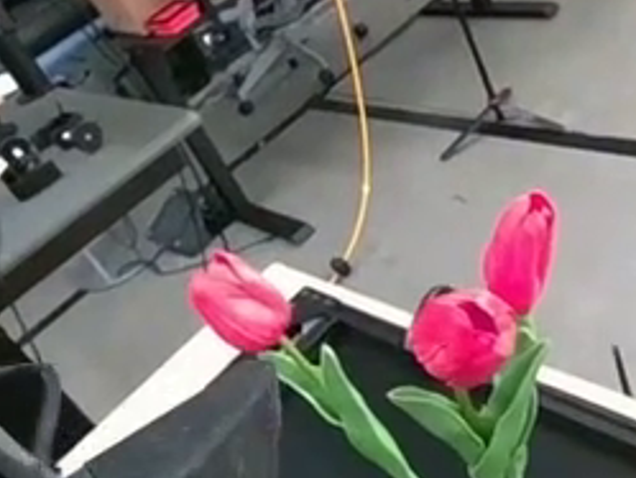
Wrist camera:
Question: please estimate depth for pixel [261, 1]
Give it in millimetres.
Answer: Close to 3589 mm.

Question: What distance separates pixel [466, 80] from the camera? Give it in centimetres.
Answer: The depth is 311 cm.

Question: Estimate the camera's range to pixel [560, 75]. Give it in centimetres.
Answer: It's roughly 283 cm from the lens.

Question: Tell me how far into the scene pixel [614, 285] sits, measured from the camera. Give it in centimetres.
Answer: Pixel [614, 285] sits about 193 cm away.

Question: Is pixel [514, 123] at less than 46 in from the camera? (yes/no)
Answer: no

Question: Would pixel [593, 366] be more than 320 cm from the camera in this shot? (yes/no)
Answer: no

